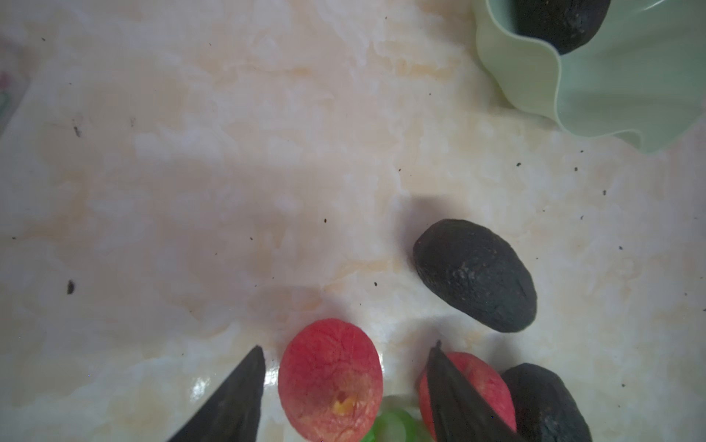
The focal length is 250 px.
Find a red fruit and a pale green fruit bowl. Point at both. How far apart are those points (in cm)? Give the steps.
Red fruit: pixel (329, 382), depth ≈ 11.7 cm
Pale green fruit bowl: pixel (626, 88), depth ≈ 21.1 cm
Offset across the image ≈ 30.5 cm
Depth offset = 21.1 - 11.7 = 9.4 cm
Straight-line distance = √(offset across the image² + depth offset²) = √(30.5² + 9.4²) = 31.9 cm
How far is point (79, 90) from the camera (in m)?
0.136
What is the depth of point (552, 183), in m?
0.221
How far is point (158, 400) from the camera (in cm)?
13.6
